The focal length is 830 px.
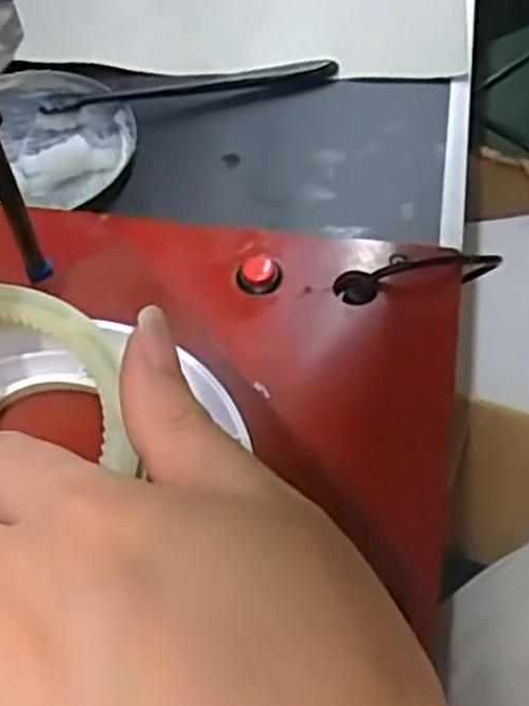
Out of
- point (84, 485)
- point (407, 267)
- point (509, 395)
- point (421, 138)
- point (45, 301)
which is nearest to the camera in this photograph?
point (84, 485)

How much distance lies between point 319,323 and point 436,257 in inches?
2.20

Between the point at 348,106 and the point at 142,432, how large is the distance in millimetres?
326

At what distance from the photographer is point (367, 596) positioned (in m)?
0.175

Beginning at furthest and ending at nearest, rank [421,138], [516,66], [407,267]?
[516,66] > [421,138] > [407,267]

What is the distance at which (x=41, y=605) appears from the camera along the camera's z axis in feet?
0.517

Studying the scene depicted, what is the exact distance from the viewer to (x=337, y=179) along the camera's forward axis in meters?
0.437

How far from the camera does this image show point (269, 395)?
1.001ft

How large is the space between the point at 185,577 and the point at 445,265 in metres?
0.205

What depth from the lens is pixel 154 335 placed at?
0.687ft

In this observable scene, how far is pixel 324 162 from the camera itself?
446mm

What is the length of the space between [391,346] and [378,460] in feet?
0.178

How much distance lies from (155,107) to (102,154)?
0.152 feet

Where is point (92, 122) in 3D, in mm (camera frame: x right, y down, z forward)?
(-99, -133, 470)

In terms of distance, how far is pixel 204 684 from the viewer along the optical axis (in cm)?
14.9

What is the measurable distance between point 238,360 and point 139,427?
11.5 centimetres

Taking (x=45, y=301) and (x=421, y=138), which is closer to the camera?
(x=45, y=301)

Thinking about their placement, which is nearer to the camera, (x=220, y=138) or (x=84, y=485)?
(x=84, y=485)

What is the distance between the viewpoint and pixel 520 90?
150.9 cm

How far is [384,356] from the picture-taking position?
31.3 centimetres

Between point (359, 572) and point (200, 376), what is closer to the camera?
point (359, 572)

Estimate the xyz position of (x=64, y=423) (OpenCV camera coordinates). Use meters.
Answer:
(-0.066, 0.023, 0.274)

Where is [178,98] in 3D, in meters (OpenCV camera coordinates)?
(-0.051, -0.149, 0.476)
